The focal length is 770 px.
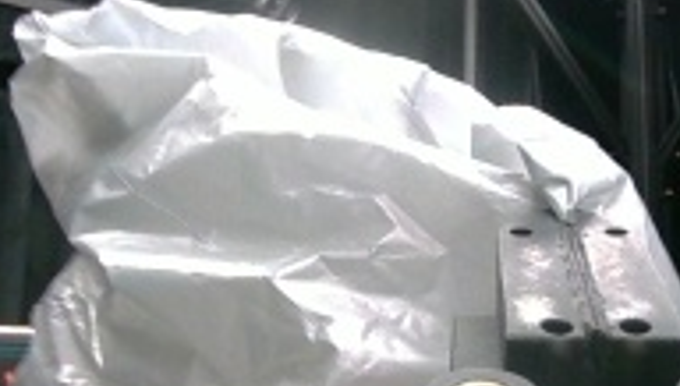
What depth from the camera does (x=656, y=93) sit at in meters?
1.61

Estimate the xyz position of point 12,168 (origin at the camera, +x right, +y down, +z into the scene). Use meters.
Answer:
(-0.764, -0.055, 2.013)

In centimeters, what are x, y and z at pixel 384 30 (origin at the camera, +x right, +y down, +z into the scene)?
(14.8, -51.2, 247.0)

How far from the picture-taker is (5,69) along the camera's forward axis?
6.731 feet

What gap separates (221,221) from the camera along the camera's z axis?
173 millimetres

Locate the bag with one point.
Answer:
(270, 306)

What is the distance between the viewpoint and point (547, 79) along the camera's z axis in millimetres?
1658

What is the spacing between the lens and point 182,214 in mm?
176

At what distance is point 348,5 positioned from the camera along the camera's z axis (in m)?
2.43

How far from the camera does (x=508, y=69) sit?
2.62 metres

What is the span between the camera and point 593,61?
5.475 feet
